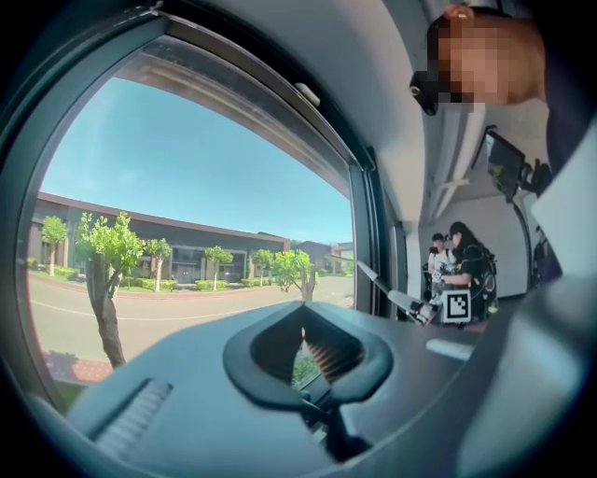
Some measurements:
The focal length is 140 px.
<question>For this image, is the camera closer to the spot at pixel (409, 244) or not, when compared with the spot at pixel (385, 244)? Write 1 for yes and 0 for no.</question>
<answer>0</answer>
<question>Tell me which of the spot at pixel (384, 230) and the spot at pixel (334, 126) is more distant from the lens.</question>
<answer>the spot at pixel (384, 230)</answer>
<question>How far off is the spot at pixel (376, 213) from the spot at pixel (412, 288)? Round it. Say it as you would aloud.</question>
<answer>ninety-four inches</answer>
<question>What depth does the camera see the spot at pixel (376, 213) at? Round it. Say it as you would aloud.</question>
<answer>twenty inches</answer>
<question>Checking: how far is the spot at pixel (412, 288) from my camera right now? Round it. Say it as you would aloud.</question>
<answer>seventy-seven inches</answer>
